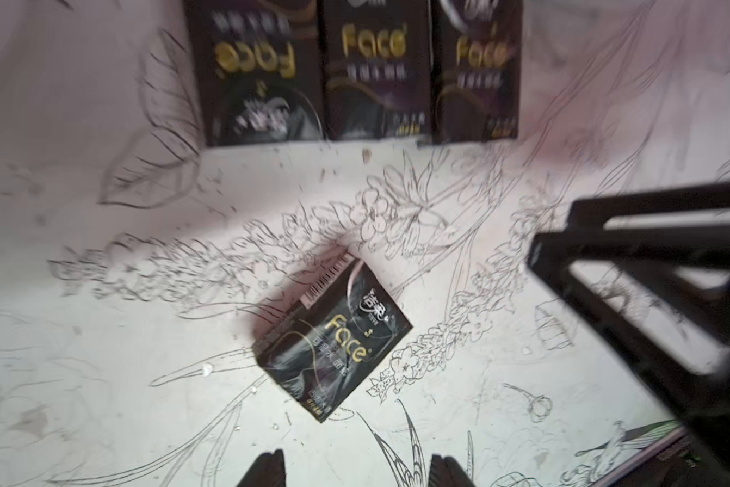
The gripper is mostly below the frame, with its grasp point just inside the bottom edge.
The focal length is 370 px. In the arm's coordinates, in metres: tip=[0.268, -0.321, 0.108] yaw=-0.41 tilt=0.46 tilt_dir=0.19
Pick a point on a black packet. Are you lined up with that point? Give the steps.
Black packet: at (345, 325)
Spot straight below the gripper: (298, 358)
Gap right in the picture ~ 0.021 m
Gap up in the picture ~ 0.011 m
Picture right, in the arm's axes = (cos(yaw), sin(yaw)) = (cos(-0.41), sin(-0.41)) = (0.917, -0.399)
Picture up, in the arm's axes = (-sin(yaw), cos(yaw)) = (0.399, 0.917)
Move = gap right * picture right + gap up * picture up = 0.021 * (0.917, -0.399) + 0.011 * (0.399, 0.917) = (0.024, 0.002) m
New position = tip + move = (0.268, -0.321) + (0.024, 0.002) = (0.292, -0.319) m
Length of the move = sqrt(0.024**2 + 0.002**2) = 0.024 m
Lined up (within 0.02 m)? 0.024 >= 0.02, so no
